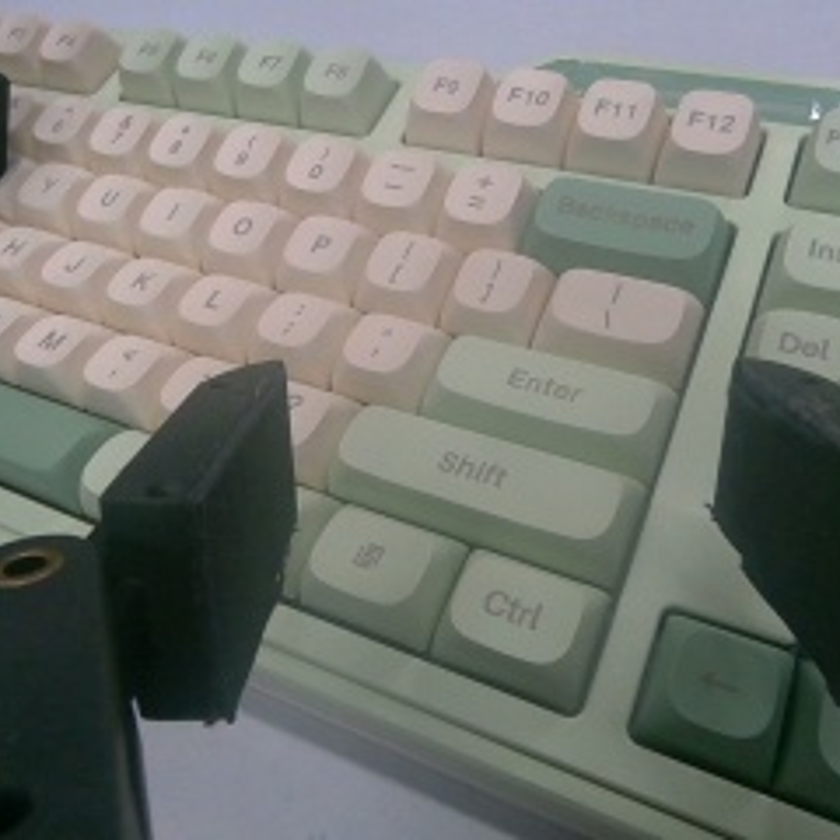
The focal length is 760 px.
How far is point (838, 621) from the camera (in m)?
0.075
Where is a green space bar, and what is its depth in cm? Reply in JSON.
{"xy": [8, 435], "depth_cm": 14.2}
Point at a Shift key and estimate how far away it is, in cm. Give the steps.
Position in the image: (523, 502)
Edges: (340, 441), (632, 538)
Size in pixels = √((632 − 340)² + (538 − 441)²) = 308 px
Physical size ≈ 4.9 cm
Distance from the camera = focal length × physical size / size in pixels = 760 × 4.9 / 308 = 12.1 cm
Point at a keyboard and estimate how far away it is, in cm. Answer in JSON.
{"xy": [509, 250], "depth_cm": 14.9}
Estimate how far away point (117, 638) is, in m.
0.064
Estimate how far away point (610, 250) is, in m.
0.139
